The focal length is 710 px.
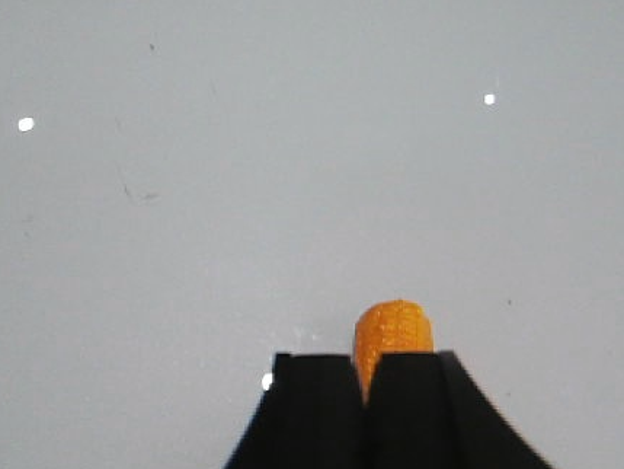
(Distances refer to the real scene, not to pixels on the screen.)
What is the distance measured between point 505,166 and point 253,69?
0.26 metres

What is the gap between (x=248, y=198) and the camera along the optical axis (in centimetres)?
53.7

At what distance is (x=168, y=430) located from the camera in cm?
41.5

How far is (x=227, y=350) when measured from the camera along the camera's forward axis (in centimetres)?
44.6

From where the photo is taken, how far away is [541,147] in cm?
53.2

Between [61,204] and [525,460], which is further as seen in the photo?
[61,204]

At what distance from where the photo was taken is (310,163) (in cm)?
55.5

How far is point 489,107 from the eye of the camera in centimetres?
57.3

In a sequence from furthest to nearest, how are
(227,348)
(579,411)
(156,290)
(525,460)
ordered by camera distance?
1. (156,290)
2. (227,348)
3. (579,411)
4. (525,460)

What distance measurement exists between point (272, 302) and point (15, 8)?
1.738 feet

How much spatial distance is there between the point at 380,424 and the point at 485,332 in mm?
347

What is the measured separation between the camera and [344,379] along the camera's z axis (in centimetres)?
10.5

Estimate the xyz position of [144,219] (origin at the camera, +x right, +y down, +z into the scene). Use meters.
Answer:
(-0.123, -0.011, 0.538)

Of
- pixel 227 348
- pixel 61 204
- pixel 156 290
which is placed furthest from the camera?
pixel 61 204

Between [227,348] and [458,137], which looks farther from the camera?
[458,137]

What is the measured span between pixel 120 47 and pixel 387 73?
0.893ft

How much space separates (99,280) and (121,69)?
264 mm

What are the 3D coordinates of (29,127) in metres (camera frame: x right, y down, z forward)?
(-0.244, -0.093, 0.638)

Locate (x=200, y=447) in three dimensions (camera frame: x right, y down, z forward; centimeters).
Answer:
(-6.1, 11.7, 40.5)

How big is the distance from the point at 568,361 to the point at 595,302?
0.05 metres

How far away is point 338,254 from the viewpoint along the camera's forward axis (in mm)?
487

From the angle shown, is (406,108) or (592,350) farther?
(406,108)

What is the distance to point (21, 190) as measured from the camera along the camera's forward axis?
58.0 cm
